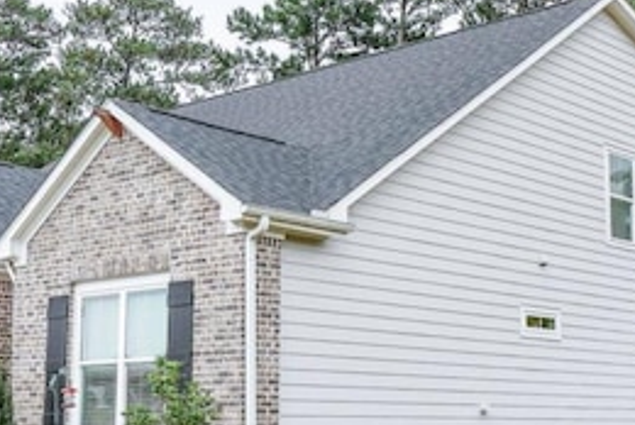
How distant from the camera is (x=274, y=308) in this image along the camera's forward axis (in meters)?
10.5

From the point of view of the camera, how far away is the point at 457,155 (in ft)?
41.9

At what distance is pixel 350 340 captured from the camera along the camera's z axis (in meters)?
11.3

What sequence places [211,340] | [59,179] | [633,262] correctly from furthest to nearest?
[633,262] → [59,179] → [211,340]

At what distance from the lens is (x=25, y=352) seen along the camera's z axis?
13.0 m

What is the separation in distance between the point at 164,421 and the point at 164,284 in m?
2.65

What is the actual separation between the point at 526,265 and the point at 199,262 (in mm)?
4606

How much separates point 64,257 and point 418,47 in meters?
6.64

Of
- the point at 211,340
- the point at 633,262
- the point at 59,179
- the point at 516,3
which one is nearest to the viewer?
the point at 211,340

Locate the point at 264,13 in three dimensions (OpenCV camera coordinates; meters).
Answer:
(-1.72, -6.53, 35.28)

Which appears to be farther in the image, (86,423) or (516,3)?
(516,3)

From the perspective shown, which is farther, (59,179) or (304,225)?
(59,179)

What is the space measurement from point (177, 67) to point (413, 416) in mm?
27752

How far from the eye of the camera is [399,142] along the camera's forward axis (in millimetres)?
12177

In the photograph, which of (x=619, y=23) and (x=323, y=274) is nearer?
(x=323, y=274)

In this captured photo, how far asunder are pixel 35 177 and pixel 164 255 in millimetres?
7033

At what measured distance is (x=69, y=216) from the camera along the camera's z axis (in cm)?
1270

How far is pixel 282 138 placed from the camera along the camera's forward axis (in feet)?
46.8

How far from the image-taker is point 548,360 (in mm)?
13470

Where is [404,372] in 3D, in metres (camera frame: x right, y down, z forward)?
(0.96, 1.77, 11.70)

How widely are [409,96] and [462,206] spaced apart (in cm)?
191

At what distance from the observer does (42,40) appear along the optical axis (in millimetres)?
38222

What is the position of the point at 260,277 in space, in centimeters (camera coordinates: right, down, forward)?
(-57, 64, 1048)
